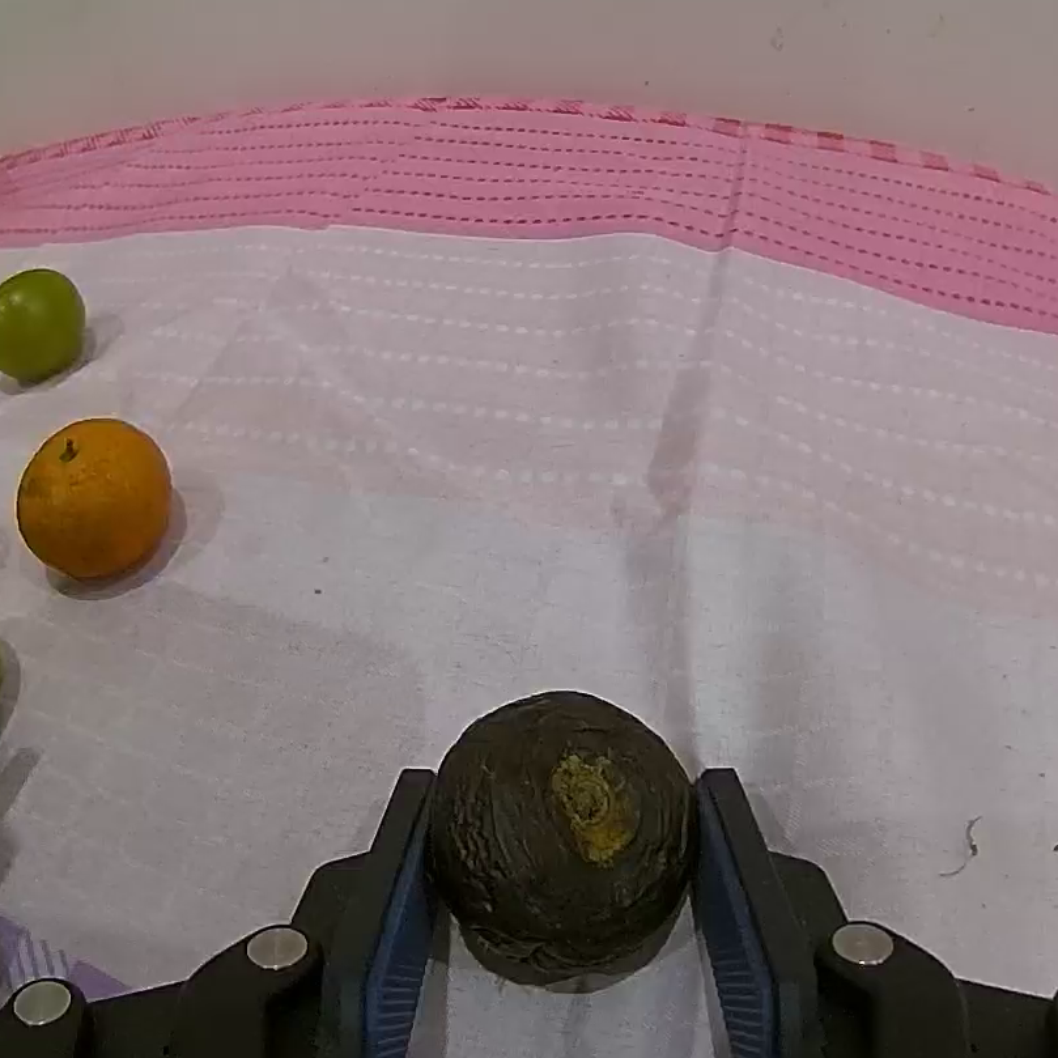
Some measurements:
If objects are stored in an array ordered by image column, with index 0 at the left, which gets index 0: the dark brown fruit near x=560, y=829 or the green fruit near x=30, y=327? the green fruit
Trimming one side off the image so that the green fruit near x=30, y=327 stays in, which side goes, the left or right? right
